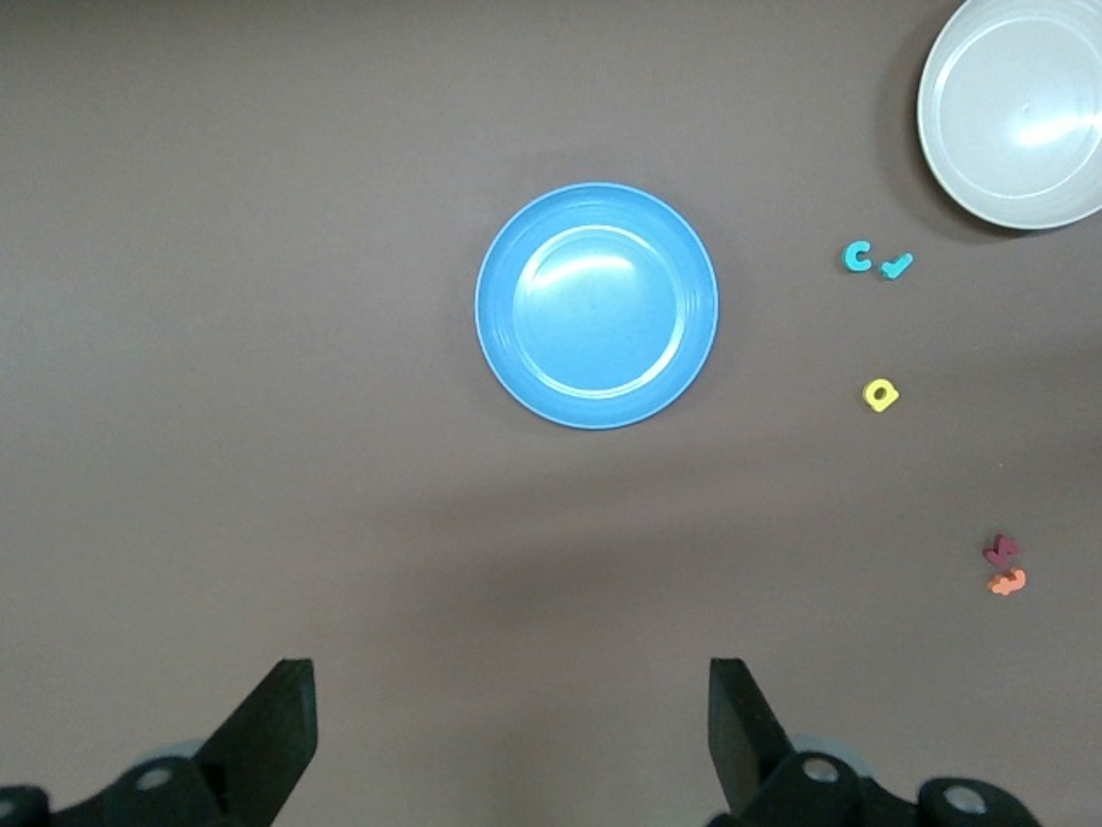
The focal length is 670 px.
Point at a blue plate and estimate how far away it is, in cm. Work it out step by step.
Position in the image: (594, 297)
Edges: (596, 183), (596, 428)
Size in pixels = 428 - 183 = 245 px
Actual size: about 19.9 cm
Distance = focal length * actual size / size in pixels = 670 * 19.9 / 245 = 54.4 cm
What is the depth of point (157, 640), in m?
0.607
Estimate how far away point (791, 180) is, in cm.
55.2
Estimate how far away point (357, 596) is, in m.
0.602
